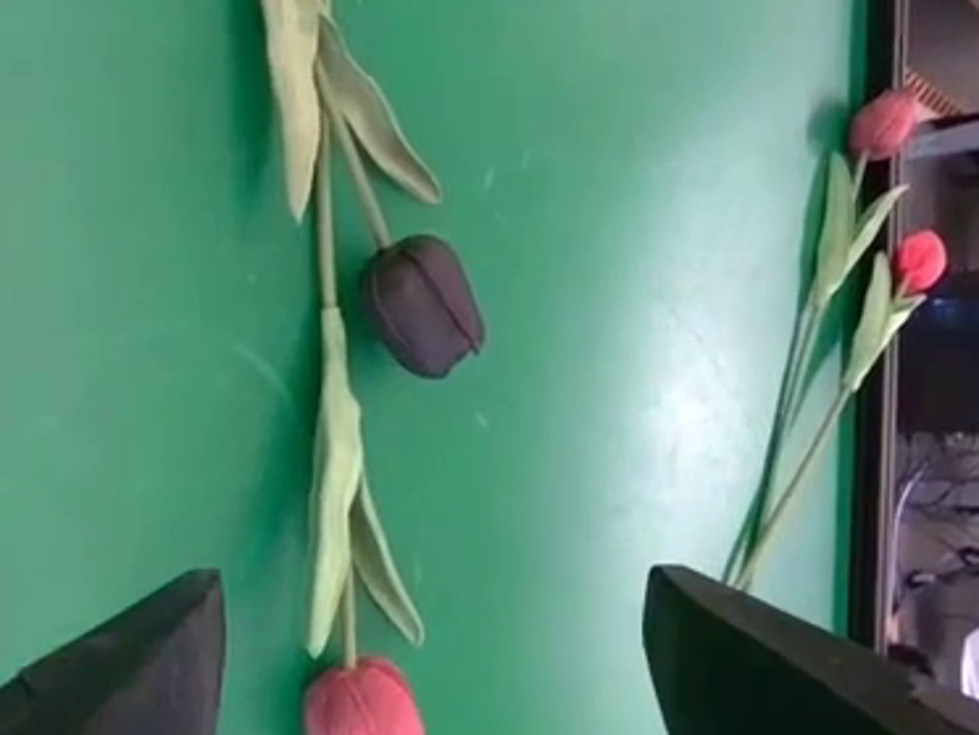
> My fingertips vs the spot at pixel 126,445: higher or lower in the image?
The fingertips are lower in the image.
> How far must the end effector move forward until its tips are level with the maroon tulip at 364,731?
Something like 12.6 centimeters.
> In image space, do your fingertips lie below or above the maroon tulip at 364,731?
In the picture, the fingertips are above the maroon tulip at 364,731.
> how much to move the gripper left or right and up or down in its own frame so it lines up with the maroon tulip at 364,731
Go 1.1 centimeters left and 11.9 centimeters down.
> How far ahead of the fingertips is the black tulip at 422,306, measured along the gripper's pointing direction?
18.0 centimeters ahead.
